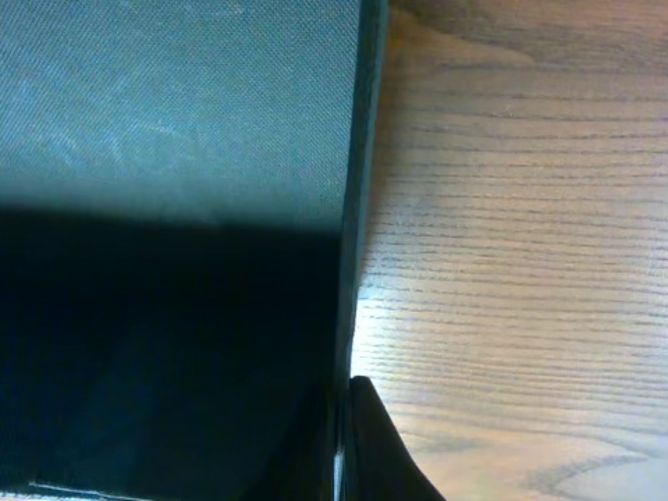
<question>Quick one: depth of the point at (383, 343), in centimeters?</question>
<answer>In camera coordinates, the point at (383, 343) has a depth of 18.7 centimeters.</answer>
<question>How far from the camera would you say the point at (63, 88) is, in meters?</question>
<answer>The distance between the lens and the point at (63, 88) is 0.132 meters.</answer>
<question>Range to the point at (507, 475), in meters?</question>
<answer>The distance from the camera to the point at (507, 475) is 0.240 meters.</answer>
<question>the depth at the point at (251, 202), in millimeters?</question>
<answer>Measured from the camera, the point at (251, 202) is 149 millimeters away.</answer>
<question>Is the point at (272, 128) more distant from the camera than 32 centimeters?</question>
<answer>No</answer>
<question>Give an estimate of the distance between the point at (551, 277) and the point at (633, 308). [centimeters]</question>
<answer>The 3D distance between the point at (551, 277) and the point at (633, 308) comes to 3.6 centimeters.</answer>
